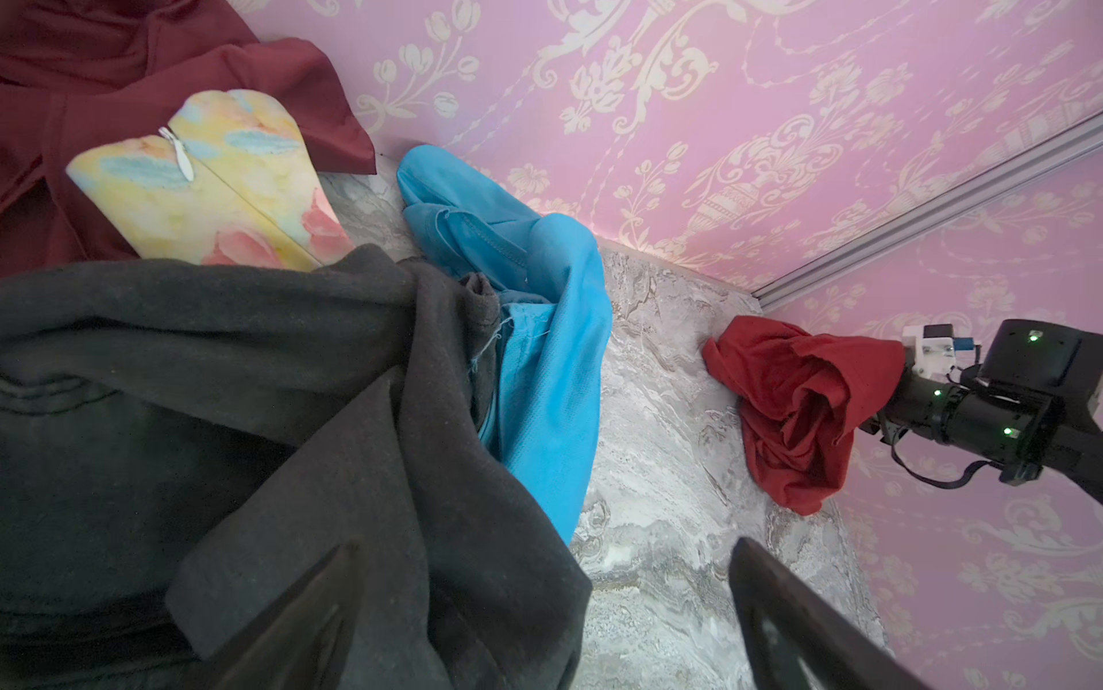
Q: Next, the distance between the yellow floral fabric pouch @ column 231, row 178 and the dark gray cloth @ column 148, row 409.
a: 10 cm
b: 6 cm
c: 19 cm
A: a: 10 cm
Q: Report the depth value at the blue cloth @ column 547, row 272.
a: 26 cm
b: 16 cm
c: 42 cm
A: a: 26 cm
